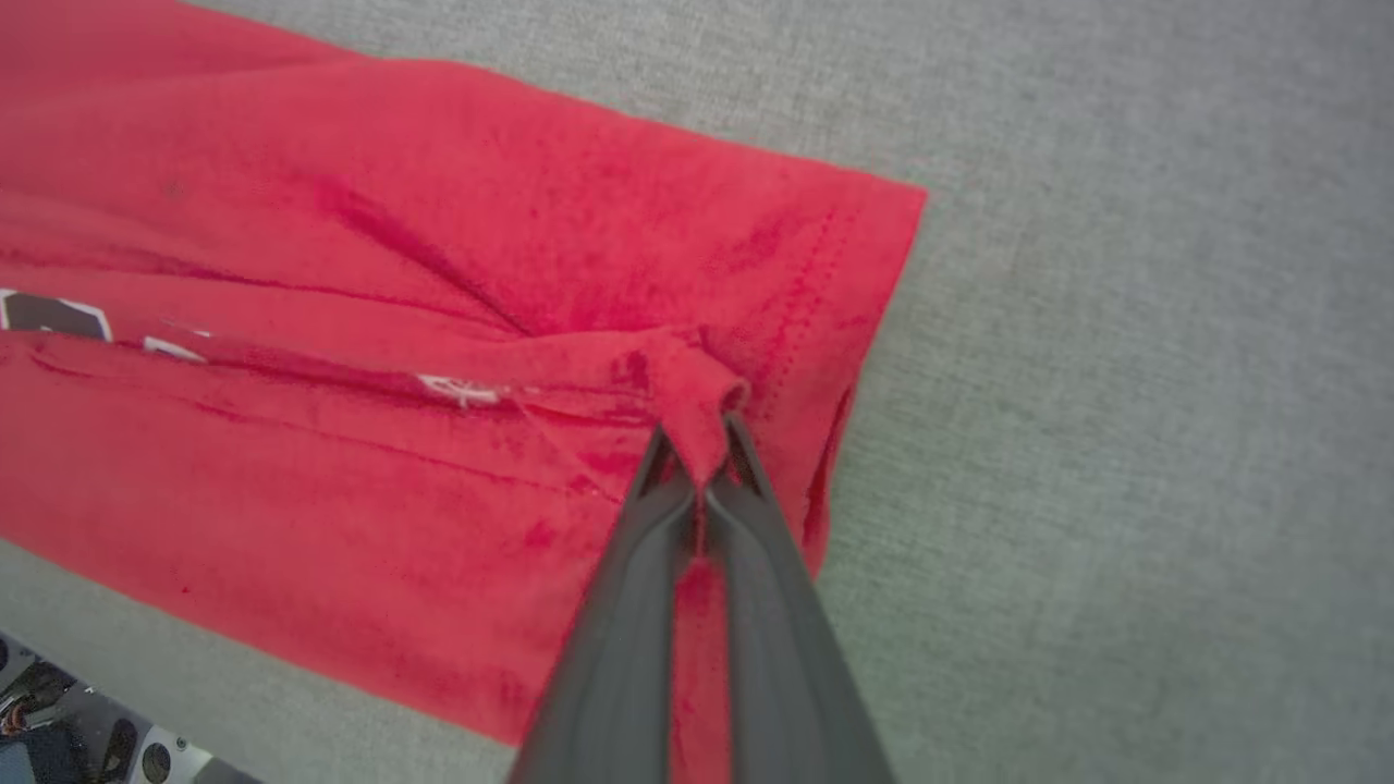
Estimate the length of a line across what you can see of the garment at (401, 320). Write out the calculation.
Physical size: about 14.2 cm
Endpoints: (307, 667), (471, 68)
Apparent size = sqrt((471 - 307)^2 + (667 - 68)^2) = 621 px
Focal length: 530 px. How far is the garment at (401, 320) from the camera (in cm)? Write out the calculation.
Depth = focal length * physical size / apparent size = 530 * 14.2 / 621 = 12.1 cm
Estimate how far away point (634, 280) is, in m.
0.11
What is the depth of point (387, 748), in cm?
12.3
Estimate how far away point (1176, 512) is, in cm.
10.9
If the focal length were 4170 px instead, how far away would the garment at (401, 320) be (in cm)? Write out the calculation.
Depth = focal length * physical size / apparent size = 4170 * 14.2 / 621 = 95.4 cm
